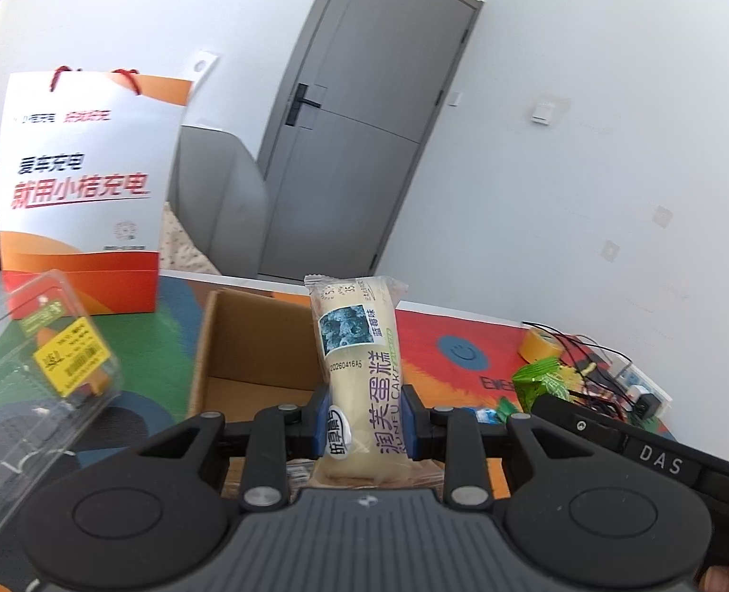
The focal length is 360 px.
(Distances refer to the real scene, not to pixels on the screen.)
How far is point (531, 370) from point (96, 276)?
1.349ft

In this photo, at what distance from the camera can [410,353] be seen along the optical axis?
19.36 inches

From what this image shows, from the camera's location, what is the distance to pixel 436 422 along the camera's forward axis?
10.2cm

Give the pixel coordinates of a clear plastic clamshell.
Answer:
[47, 370]

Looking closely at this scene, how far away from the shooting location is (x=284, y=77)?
148.3 centimetres

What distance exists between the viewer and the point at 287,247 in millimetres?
1994

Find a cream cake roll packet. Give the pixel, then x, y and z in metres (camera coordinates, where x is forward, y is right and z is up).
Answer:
[358,361], at (0.148, -0.003, -0.027)

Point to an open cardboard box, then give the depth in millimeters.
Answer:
(247, 347), 305 millimeters

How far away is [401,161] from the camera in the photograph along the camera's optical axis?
1913 millimetres

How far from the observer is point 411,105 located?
5.733 ft

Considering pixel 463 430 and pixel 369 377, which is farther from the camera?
pixel 369 377

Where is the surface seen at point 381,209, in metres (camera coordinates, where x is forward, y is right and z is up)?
(2.043, 0.099, 0.508)

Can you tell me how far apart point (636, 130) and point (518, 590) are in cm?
119.3

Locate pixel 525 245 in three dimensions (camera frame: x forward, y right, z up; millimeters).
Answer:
(1154, 570, 181)

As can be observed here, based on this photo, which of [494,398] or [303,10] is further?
[303,10]

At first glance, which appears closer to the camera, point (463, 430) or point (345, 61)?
point (463, 430)

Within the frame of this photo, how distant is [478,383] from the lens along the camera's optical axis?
0.479 m

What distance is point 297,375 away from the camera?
1.104 ft

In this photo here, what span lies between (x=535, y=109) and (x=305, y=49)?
1.119 meters

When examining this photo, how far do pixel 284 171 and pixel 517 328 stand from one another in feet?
4.829
